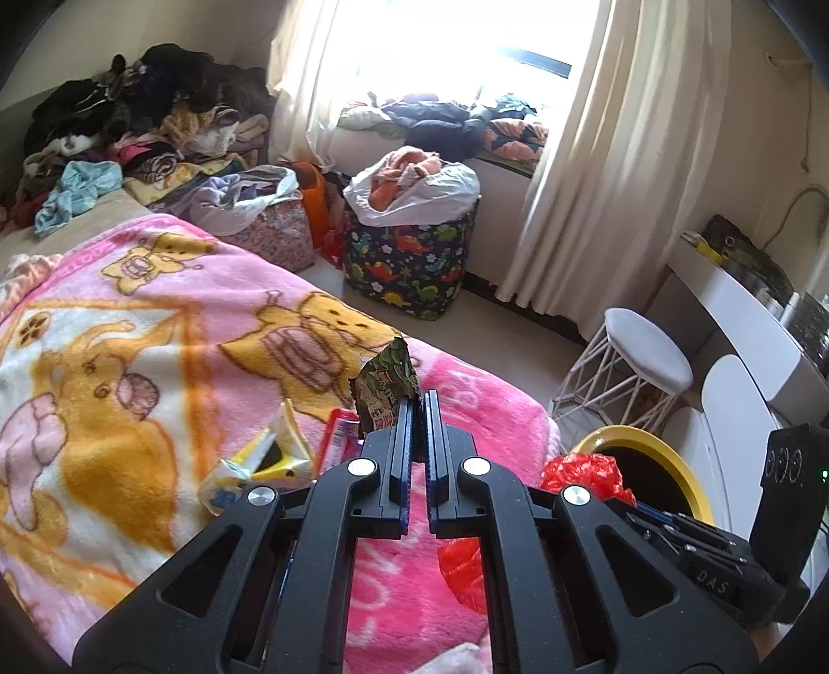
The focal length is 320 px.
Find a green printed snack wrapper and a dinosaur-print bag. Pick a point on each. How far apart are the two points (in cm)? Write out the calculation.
Green printed snack wrapper: at (387, 380), depth: about 12.8 cm
Dinosaur-print bag: at (410, 267), depth: about 116.7 cm
Offset in the image plane: about 24.9 cm
Depth offset = 116.7 - 12.8 = 103.9 cm
Straight-line distance = sqrt(offset in the image plane^2 + depth offset^2) = sqrt(24.9^2 + 103.9^2) = 106.8 cm
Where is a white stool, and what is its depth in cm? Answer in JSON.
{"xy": [628, 338], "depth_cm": 73.7}
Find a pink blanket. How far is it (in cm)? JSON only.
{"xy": [162, 345], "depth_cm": 28.8}
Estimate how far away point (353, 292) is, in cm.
136.9
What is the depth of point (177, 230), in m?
0.507
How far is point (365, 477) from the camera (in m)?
0.073
